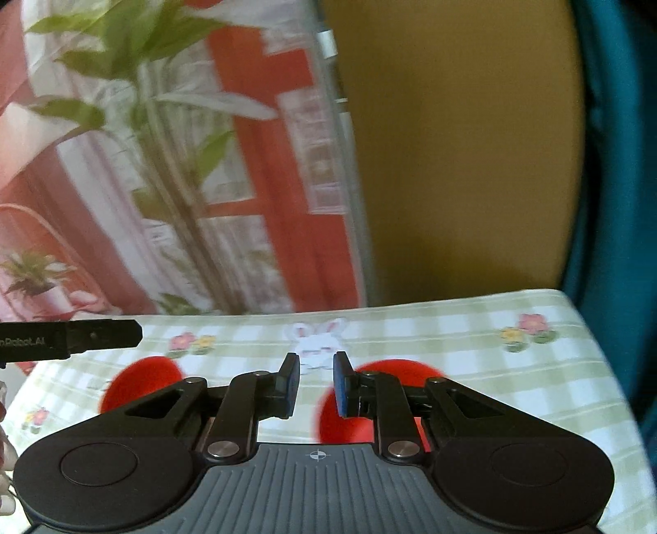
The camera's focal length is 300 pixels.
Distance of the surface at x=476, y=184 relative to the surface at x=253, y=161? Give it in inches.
Around 10.6 in.
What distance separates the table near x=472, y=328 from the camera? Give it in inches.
Around 13.0 in.
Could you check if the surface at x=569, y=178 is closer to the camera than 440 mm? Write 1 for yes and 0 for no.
1
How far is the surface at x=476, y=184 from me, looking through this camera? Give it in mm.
Around 322 mm.
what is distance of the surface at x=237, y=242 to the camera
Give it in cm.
Around 41.7 cm.
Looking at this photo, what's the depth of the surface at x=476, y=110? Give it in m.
Around 0.268 m.
